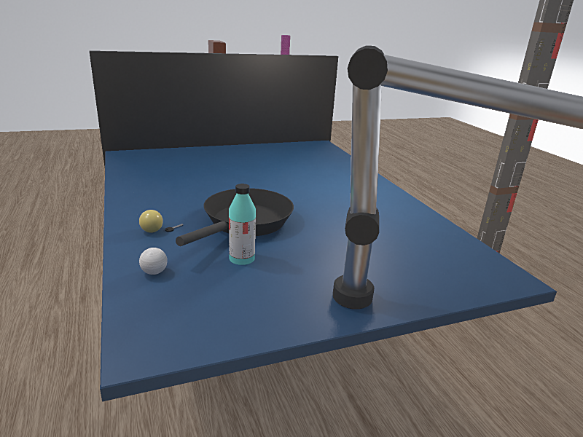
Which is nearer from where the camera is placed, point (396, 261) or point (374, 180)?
point (374, 180)

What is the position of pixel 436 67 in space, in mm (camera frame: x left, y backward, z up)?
(-226, -693, 236)

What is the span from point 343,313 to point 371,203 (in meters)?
0.224

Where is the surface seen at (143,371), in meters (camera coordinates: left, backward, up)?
(0.232, -0.699, -0.241)

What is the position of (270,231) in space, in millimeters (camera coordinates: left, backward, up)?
(55, -1138, -34)

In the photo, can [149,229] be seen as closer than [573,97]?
No

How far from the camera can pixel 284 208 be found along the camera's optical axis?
1.238m

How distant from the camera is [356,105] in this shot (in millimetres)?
729

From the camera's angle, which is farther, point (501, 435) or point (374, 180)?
point (501, 435)

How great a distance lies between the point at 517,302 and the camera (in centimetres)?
94.0

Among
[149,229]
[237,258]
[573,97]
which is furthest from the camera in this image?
[149,229]

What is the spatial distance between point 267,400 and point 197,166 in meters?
0.944

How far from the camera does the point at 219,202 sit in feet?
4.097

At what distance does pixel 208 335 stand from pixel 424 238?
0.645 metres

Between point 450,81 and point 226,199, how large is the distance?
0.740m

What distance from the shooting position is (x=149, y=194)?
133.4 centimetres

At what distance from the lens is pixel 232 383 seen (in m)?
1.811

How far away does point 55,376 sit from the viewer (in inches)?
70.67

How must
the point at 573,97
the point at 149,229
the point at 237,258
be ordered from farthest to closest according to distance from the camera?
the point at 149,229, the point at 237,258, the point at 573,97

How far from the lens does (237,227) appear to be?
3.152 feet

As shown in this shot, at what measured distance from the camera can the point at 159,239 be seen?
42.64 inches

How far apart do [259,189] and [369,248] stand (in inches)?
21.07

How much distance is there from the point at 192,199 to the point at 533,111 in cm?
92.2
